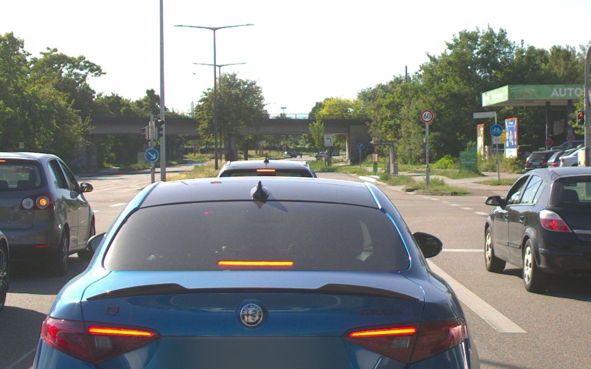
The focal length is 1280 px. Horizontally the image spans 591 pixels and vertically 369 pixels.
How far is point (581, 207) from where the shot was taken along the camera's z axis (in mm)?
14075

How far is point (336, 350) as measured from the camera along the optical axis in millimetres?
4572

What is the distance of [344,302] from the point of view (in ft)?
15.2

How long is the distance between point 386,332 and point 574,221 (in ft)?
32.4

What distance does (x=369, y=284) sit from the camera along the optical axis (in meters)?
4.91

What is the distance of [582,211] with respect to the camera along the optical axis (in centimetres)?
1400

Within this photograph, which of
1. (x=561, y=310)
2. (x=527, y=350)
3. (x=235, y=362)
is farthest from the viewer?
(x=561, y=310)

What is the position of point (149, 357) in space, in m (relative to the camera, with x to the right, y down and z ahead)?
(-0.52, 0.61, 4.57)

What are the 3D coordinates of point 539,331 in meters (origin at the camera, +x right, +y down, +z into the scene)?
(2.20, 1.32, 11.53)

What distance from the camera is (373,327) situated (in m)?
4.52

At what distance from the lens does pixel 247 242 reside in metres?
4.58

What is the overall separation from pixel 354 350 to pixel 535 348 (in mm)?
6050

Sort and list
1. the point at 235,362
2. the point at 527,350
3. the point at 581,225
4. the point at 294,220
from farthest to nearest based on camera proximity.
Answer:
1. the point at 581,225
2. the point at 527,350
3. the point at 294,220
4. the point at 235,362

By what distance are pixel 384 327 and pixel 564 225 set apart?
10.0m

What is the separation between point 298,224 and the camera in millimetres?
5276

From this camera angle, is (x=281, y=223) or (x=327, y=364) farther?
(x=281, y=223)

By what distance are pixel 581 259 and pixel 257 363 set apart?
32.7 feet

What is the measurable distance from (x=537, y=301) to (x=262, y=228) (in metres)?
9.20

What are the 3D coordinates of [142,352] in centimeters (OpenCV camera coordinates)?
(-56, 61, 467)

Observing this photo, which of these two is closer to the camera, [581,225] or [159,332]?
[159,332]

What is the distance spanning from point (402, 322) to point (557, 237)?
9.68 metres

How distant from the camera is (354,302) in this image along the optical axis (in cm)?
461

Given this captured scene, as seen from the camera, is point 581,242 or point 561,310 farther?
point 581,242
